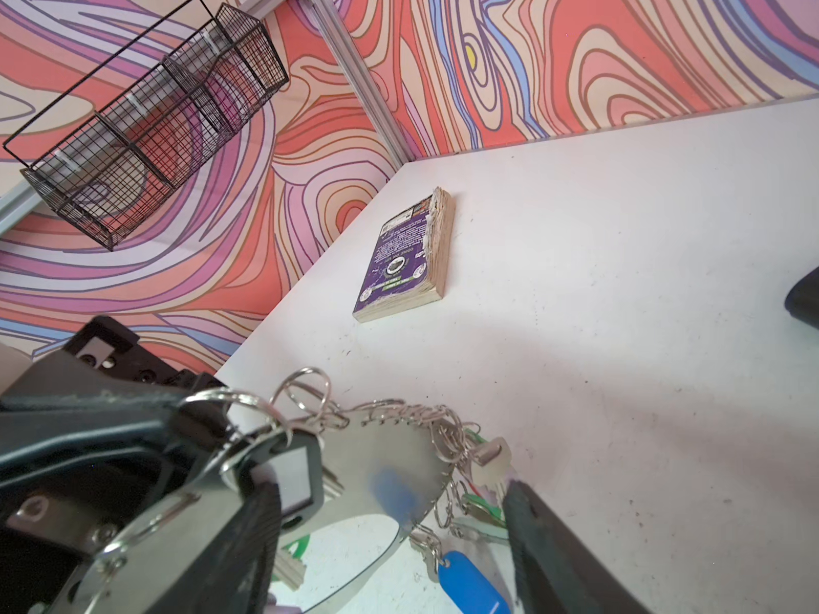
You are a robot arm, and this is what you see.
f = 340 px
Counting only the direction the gripper points, the book is ahead of the jaw tips by 14.6 in.
Moving straight along its axis, the tool tip reaches the level of the blue tag @ 473,593 after 2.0 in.
You point straight at the blue tag @ 473,593 after moving 2.1 in right and 6.0 in down.
